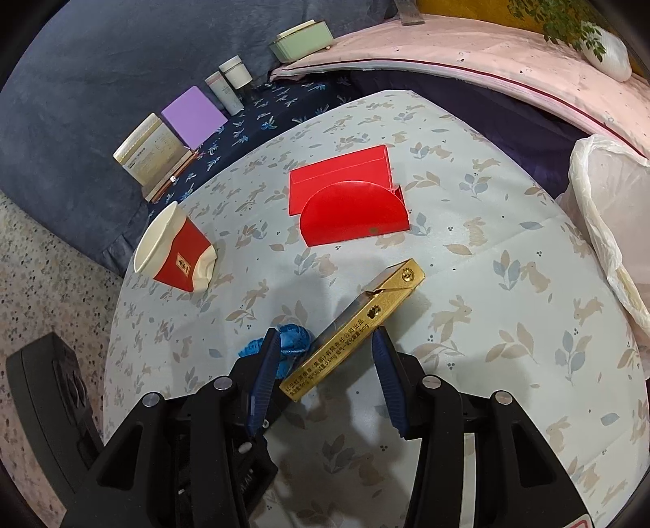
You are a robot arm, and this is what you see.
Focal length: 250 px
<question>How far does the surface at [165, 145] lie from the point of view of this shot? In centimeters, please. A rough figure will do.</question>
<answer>around 66 cm</answer>
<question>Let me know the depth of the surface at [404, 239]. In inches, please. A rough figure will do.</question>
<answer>around 7 in</answer>
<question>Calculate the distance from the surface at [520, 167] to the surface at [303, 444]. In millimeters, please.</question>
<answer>around 294 mm</answer>
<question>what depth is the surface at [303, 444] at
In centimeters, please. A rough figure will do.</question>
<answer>around 14 cm</answer>
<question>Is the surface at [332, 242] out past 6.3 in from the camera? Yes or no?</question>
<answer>yes</answer>
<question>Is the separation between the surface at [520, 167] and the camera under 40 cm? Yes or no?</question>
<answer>yes</answer>
